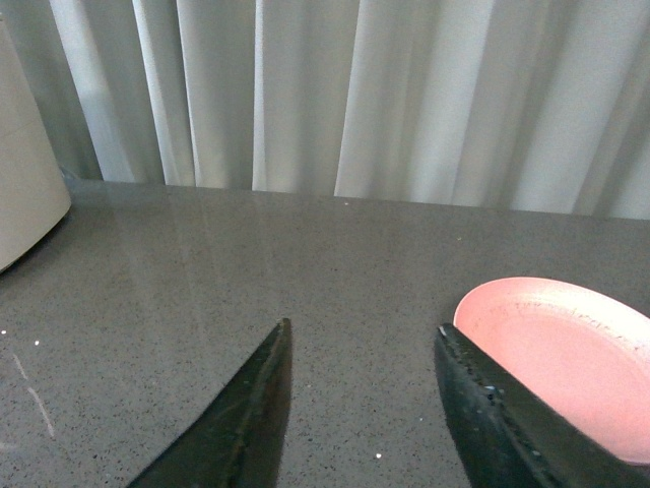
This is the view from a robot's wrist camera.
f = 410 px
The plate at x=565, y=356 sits 412 millimetres from the camera.
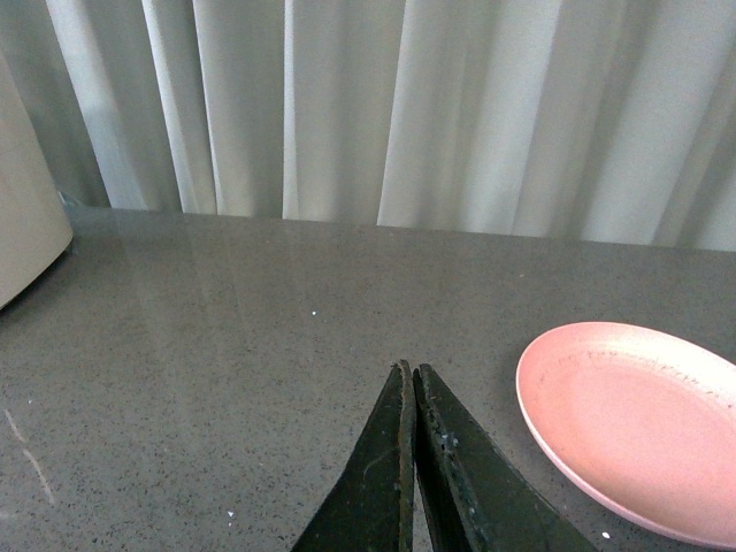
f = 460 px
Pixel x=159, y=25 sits 589 millimetres from the camera.
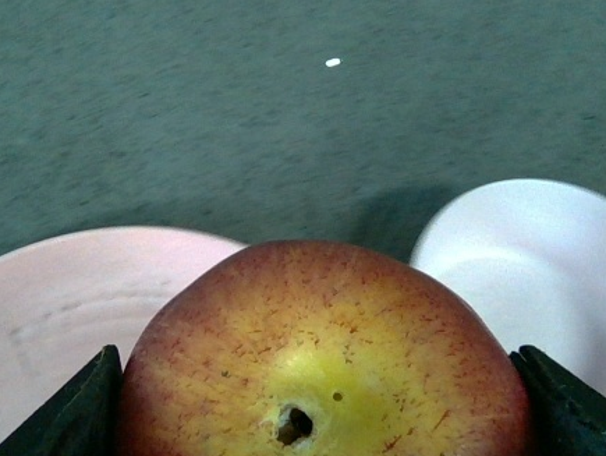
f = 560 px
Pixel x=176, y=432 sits 78 millimetres from the camera.
